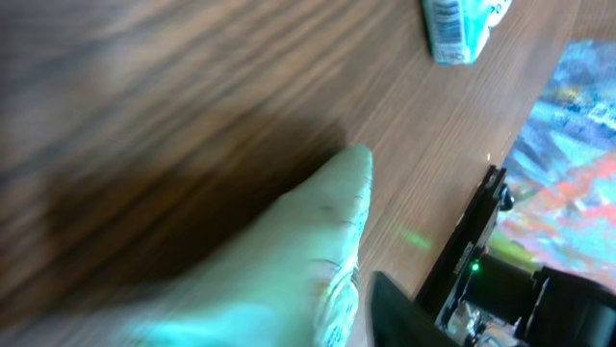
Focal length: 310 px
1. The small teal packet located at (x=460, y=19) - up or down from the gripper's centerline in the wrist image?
Head up to aim at the small teal packet located at (x=460, y=19).
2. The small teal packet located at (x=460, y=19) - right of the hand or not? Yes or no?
yes
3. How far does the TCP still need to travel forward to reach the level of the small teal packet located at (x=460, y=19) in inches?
3.8 in.
